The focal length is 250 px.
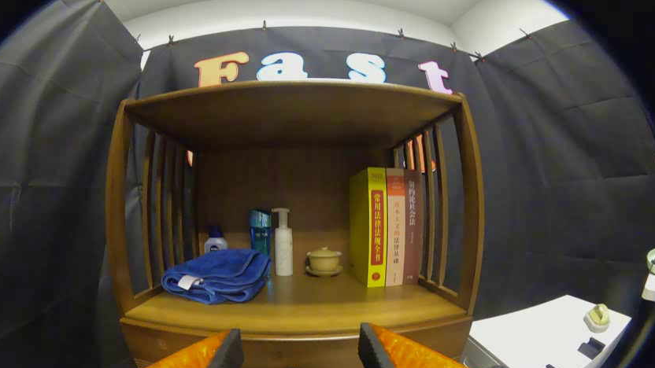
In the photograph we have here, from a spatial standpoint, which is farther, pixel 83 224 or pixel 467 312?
pixel 83 224

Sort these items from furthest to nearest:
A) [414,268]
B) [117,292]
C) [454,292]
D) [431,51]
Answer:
[431,51]
[414,268]
[454,292]
[117,292]

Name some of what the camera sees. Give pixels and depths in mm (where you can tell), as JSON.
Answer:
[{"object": "folded blue towel", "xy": [218, 274], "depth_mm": 396}, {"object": "white pump bottle", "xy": [283, 243], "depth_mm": 614}, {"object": "small bottle", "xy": [215, 240], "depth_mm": 577}, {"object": "white table", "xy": [549, 341]}, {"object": "lidded cup", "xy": [323, 259], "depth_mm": 586}, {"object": "countertop", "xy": [324, 302], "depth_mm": 411}]

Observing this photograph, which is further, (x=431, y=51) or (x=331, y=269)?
(x=431, y=51)

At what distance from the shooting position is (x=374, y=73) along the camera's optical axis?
881 mm

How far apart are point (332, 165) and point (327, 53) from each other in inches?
22.17

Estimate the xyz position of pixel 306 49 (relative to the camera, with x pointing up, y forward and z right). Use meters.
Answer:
(0.622, 0.872, -0.062)

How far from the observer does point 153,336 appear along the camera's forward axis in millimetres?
231

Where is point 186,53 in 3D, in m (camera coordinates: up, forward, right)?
(0.686, 0.817, -0.565)

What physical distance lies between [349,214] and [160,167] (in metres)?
0.50

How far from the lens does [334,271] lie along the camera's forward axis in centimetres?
59.5

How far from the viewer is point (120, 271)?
279 millimetres

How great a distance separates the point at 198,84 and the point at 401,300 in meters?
1.00

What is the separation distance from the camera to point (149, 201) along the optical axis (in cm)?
42.2

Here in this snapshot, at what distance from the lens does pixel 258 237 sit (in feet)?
1.99

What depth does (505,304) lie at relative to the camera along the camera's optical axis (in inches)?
31.50

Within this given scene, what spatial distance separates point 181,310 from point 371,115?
0.54 metres

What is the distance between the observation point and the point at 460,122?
408 mm
